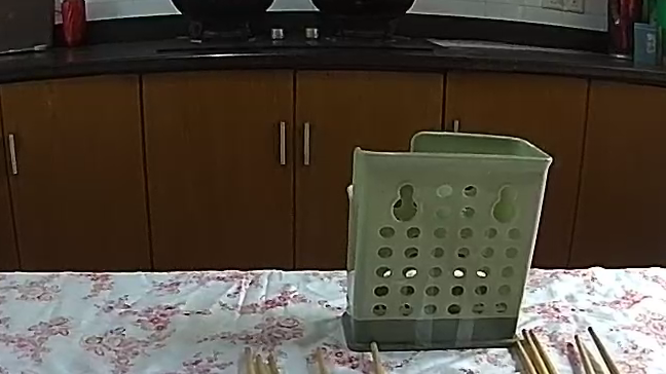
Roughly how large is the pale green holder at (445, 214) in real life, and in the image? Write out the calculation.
Real size ~ 15.1 cm
Edges: (442, 347), (452, 134)
Size in pixels = sqrt((452 - 442)**2 + (347 - 134)**2) = 213 px
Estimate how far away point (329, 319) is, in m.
0.48
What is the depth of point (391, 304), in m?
0.42
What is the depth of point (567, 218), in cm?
158.1
